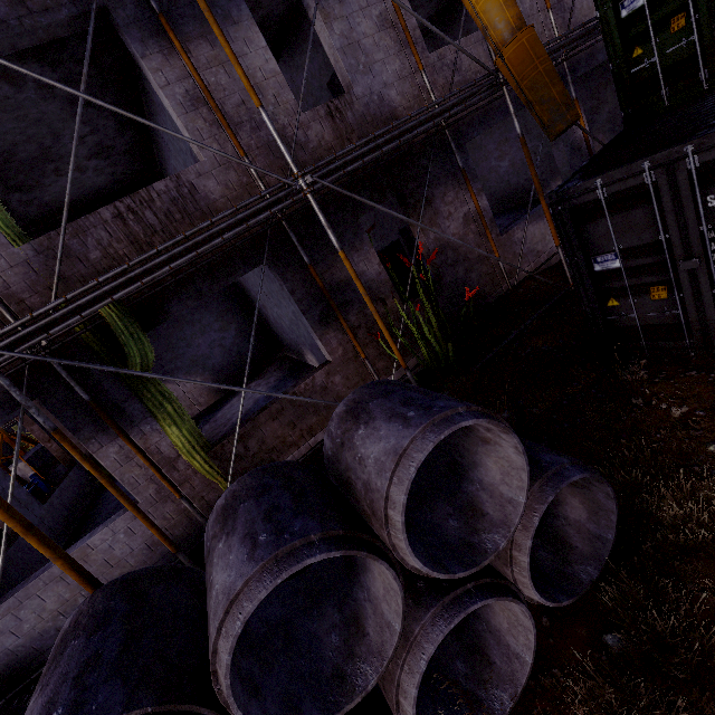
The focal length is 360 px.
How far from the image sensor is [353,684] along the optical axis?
2.33 meters

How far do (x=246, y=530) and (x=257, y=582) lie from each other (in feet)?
1.45

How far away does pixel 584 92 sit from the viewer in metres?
11.7

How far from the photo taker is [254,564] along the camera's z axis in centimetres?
204

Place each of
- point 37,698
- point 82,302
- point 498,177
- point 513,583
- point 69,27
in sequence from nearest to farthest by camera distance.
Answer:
point 37,698 < point 513,583 < point 82,302 < point 69,27 < point 498,177

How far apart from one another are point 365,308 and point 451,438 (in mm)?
4237

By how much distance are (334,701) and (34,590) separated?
5.84m

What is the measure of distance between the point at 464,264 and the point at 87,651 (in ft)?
26.8

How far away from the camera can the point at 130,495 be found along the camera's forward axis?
9609mm

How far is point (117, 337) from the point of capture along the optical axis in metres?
5.20

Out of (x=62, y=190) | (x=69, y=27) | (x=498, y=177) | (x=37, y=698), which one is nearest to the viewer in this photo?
(x=37, y=698)

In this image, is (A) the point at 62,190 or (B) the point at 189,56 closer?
(B) the point at 189,56

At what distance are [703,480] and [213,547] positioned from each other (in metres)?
4.30

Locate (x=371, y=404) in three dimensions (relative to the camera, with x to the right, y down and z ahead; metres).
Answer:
(0.12, 0.39, 2.96)

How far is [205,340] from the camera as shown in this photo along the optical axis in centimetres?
1339

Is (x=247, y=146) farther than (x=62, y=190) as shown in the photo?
No

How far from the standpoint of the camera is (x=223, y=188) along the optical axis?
590 centimetres

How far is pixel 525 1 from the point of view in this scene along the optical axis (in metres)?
8.03

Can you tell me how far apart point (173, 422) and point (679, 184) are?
734cm

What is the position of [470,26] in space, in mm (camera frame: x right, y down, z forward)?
(4180, -12212, 13180)

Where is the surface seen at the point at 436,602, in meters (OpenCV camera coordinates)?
(0.53, 1.66, 2.43)

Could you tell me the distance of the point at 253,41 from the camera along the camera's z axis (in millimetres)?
5852

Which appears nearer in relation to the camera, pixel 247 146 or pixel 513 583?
pixel 513 583
